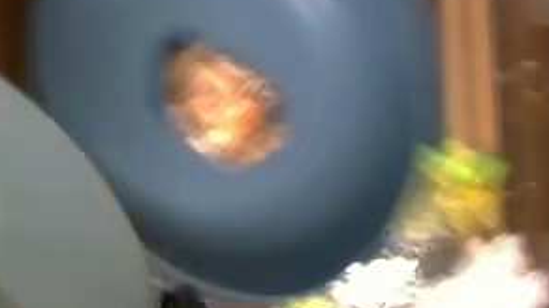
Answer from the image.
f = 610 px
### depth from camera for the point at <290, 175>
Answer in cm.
approx. 31.4 centimeters

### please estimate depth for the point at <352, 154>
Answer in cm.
approx. 32.3 centimeters

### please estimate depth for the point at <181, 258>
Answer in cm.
approx. 25.9 centimeters

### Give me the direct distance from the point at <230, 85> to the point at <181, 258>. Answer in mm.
approx. 79 millimeters

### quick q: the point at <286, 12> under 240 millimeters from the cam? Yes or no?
no

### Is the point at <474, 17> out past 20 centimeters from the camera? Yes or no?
yes

